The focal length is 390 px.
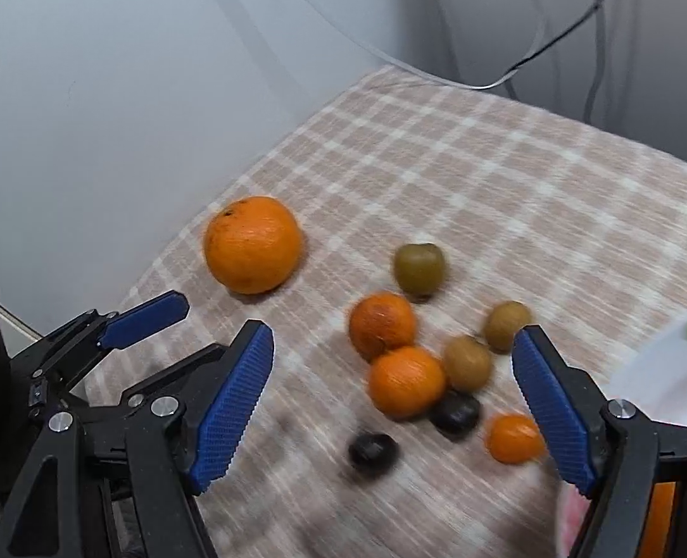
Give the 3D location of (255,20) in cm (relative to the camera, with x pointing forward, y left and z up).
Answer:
(30.6, 9.2, 24.1)

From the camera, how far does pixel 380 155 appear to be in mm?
317

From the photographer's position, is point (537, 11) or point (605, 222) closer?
point (605, 222)

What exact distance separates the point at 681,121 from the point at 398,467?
43.1 cm

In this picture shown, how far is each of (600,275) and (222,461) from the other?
210 mm

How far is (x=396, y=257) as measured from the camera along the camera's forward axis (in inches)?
8.93

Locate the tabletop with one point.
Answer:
(577, 220)

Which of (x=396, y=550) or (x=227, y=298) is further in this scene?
(x=227, y=298)

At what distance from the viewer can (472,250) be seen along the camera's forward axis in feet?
0.77

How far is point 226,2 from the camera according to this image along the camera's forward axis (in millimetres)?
279

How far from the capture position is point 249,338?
0.11 metres

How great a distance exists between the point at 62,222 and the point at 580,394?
387 mm

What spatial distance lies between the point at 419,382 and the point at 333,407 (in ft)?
0.20

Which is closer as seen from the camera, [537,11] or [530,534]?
[530,534]

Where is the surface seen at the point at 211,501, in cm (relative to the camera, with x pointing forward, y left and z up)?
(20.6, 8.5, -14.1)

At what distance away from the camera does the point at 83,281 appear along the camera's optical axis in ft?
1.07

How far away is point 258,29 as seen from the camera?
0.31 m

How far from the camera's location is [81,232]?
1.003 feet
